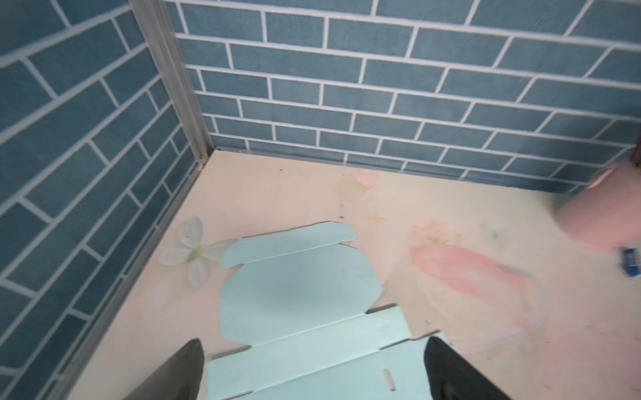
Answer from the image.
Tell me the distance from the camera to point column 221, row 57. [cm]
=> 37.7
Please tell me the depth of point column 149, row 150 as seen from the camera. [cm]
=> 37.2
distance from point column 340, row 113 to point column 181, row 153? [cm]
=> 32.3
What depth does the camera see point column 341, row 283 at? [cm]
=> 31.7
